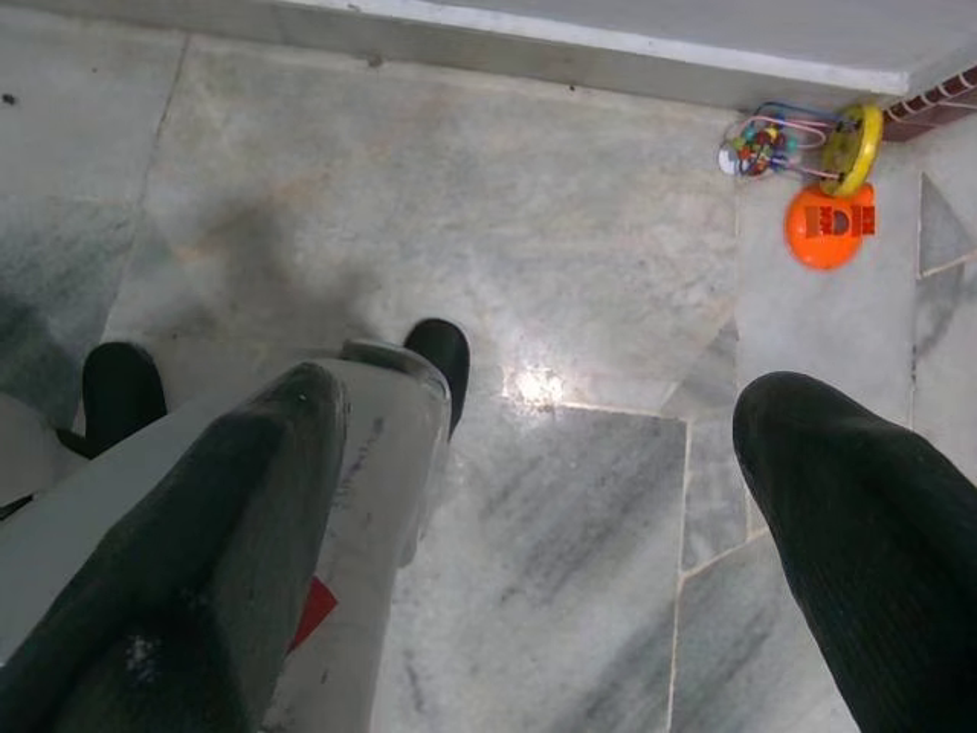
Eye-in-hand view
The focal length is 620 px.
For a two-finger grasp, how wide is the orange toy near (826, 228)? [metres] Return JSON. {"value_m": 0.087}
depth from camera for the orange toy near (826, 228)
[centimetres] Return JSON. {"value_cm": 62.9}
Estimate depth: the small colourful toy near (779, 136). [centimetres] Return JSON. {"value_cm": 63.2}
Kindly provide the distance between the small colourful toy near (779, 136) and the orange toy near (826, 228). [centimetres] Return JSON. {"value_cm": 10.6}
